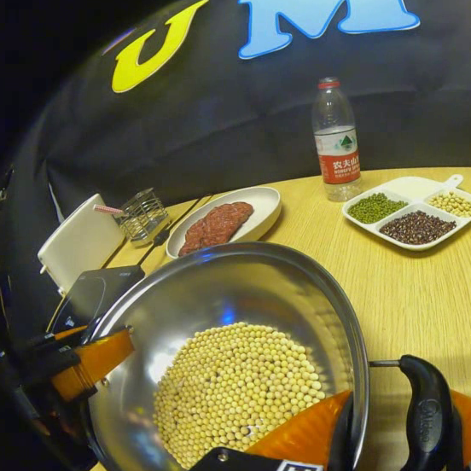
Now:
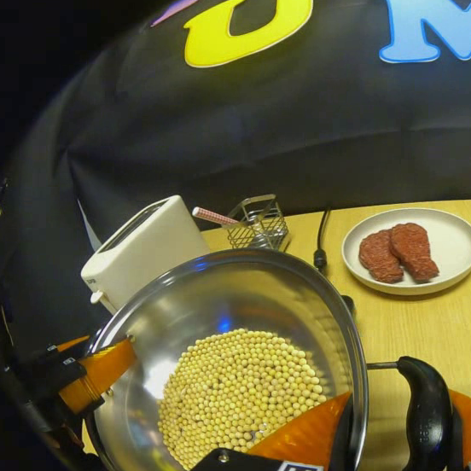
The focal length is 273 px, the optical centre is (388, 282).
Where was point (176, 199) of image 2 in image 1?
[95, 197]
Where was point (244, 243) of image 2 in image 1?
[133, 232]
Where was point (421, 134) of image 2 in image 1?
[272, 116]
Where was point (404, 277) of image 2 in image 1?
hidden
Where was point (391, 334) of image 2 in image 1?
hidden
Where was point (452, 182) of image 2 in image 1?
[308, 158]
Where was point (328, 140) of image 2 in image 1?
[203, 135]
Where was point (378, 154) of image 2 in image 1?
[239, 141]
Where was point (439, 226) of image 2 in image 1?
[266, 204]
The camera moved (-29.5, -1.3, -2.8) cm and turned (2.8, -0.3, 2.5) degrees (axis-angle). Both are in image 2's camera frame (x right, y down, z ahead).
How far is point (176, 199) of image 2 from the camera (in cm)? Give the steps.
Match in image 1: (95, 197)
Lens distortion: too large to triangulate
Depth by eye ≈ 31.6 cm
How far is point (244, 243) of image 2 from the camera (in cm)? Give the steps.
Match in image 1: (133, 232)
Lens distortion: too large to triangulate
Depth by eye ≈ 40.3 cm
